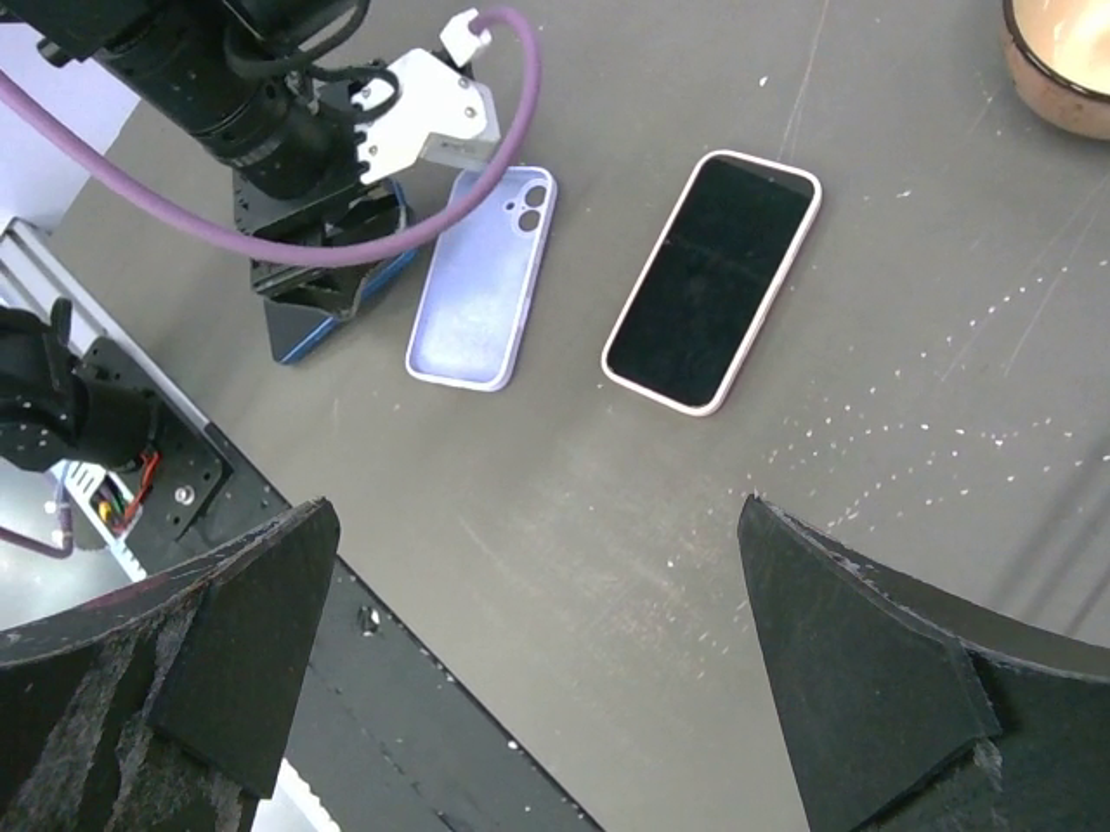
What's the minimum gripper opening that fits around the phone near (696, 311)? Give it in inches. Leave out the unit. 3.0
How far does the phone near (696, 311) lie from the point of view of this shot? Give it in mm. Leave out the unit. 386
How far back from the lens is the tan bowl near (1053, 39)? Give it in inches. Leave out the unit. 13.3
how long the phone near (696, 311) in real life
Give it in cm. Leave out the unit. 15.4
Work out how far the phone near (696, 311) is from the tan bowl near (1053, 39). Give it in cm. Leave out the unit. 21.9
